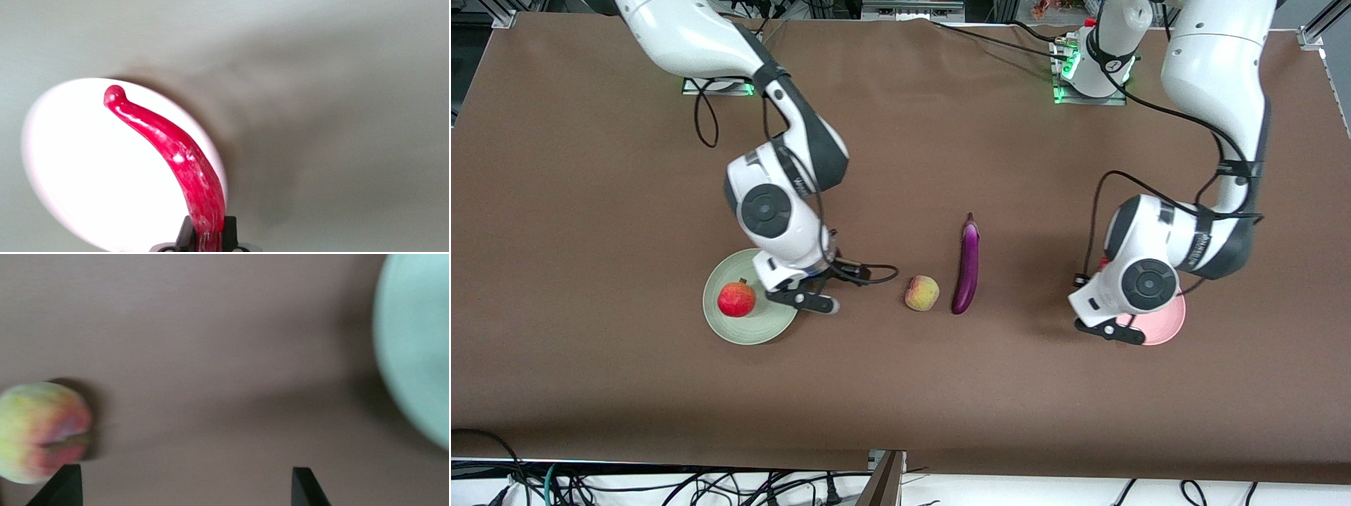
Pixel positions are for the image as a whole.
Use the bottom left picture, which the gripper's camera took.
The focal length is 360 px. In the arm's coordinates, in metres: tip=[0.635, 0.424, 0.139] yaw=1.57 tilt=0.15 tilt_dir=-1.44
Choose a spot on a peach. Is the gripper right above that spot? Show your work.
Peach: at (33, 431)
Going straight down, the gripper lands at: (224, 391)
Offset right in the picture ≈ -0.131 m
Offset up in the picture ≈ -0.014 m
Picture right, in the arm's axes = (cos(yaw), sin(yaw)) = (cos(1.57), sin(1.57)) = (0.001, 1.000)
Picture up, in the arm's axes = (-sin(yaw), cos(yaw)) = (-1.000, 0.001)
Move = offset right × picture right + offset up × picture up = -0.131 × (0.001, 1.000) + (-0.014) × (-1.000, 0.001) = (0.014, -0.131) m
Target = tip + move = (0.635, 0.424) + (0.014, -0.131) = (0.649, 0.293) m
Distance to move = √(0.014² + (-0.131)²) = 0.132 m
Lined up (within 0.02 m)? 0.132 ≥ 0.02, so no
